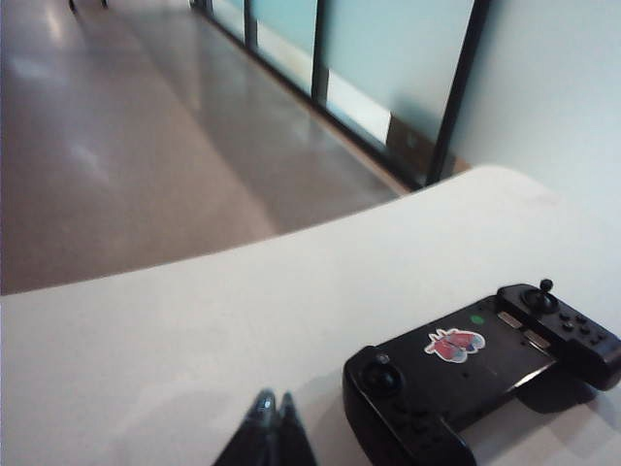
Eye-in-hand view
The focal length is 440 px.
Depth estimate for the spot at (x=222, y=112), please. -> 2.49m.
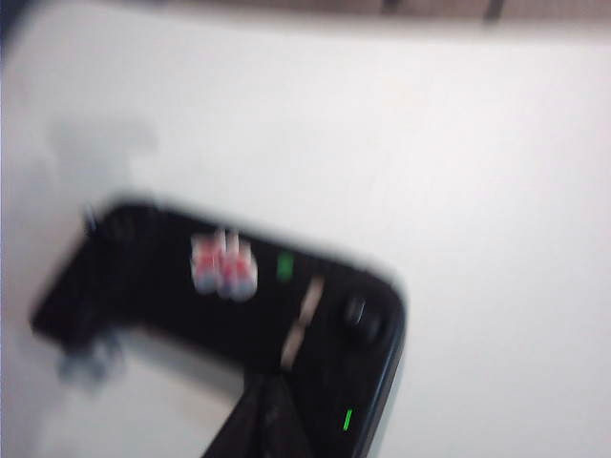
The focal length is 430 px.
Depth estimate for the spot at (x=432, y=94), please. -> 0.29m.
